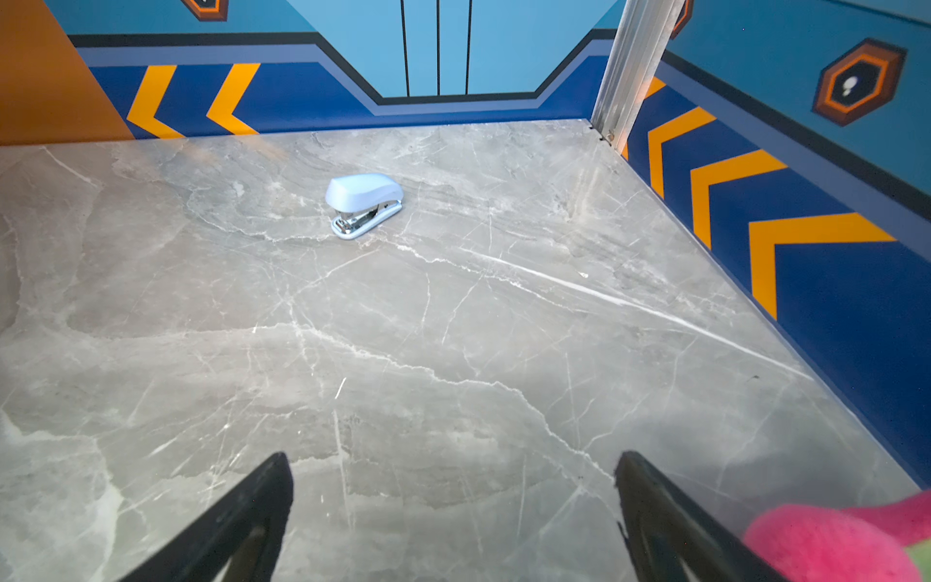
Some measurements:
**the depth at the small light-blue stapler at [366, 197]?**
approx. 24.6 centimeters

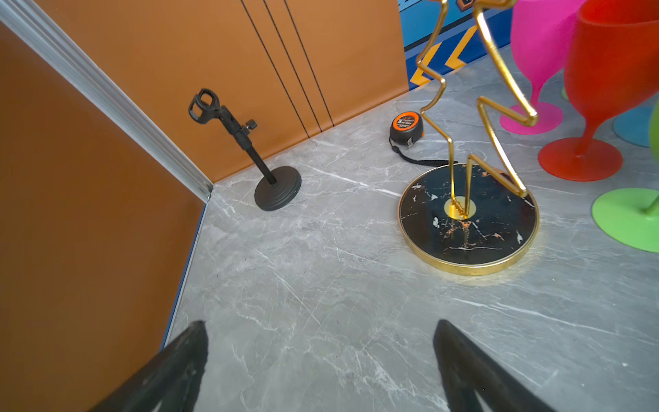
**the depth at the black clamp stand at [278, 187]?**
approx. 48.2 centimeters

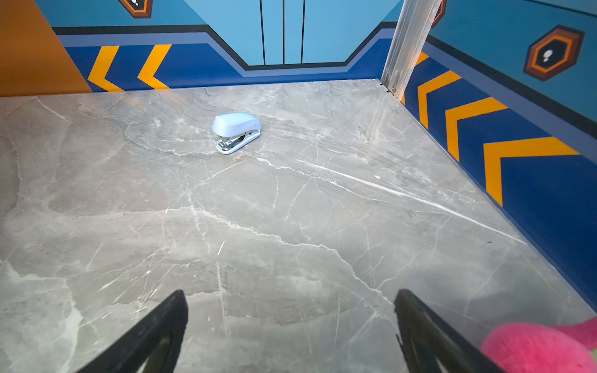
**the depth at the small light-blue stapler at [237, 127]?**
approx. 24.7 centimeters

